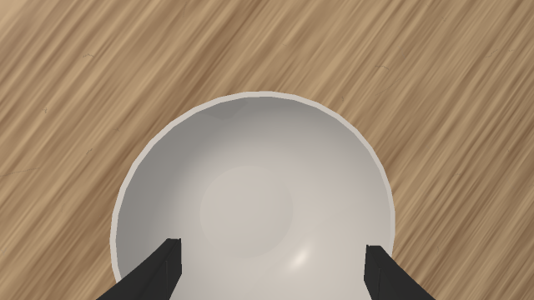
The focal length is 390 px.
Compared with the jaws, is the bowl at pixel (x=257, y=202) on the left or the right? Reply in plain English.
left
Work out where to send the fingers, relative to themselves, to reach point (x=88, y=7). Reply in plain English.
About 4.7 in left, 4.8 in up and 4.0 in forward.
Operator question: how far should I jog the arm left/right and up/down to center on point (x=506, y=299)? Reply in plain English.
8.0 in right and 4.5 in down.
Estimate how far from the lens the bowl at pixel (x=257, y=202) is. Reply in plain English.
Around 11.1 in.
